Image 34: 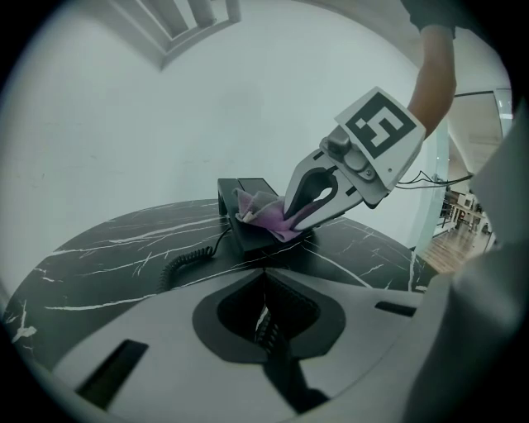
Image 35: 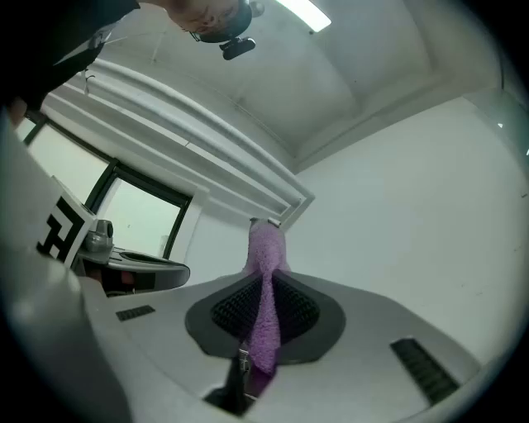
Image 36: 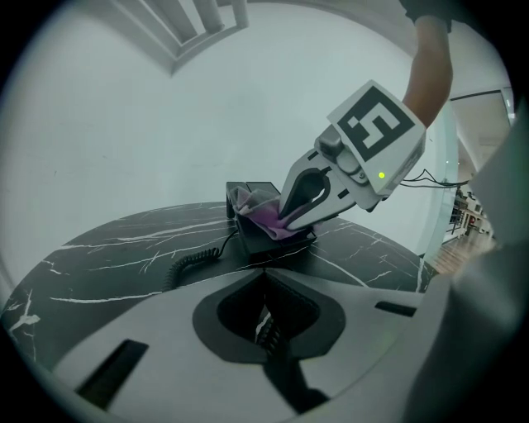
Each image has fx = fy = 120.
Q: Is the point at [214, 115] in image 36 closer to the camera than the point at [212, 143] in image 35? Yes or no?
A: yes
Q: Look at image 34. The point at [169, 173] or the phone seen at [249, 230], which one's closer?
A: the phone seen at [249, 230]
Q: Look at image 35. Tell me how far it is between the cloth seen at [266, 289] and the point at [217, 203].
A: 109.8 centimeters
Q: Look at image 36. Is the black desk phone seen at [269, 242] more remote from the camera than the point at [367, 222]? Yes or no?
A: no
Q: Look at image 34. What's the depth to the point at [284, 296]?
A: 7.3 centimeters
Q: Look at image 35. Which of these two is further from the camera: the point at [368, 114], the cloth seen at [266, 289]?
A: the point at [368, 114]
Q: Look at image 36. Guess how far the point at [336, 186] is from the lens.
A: 13.6 centimeters
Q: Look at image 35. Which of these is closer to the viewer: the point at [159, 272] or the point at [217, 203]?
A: the point at [159, 272]
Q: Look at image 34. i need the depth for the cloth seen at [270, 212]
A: 17.8 centimeters
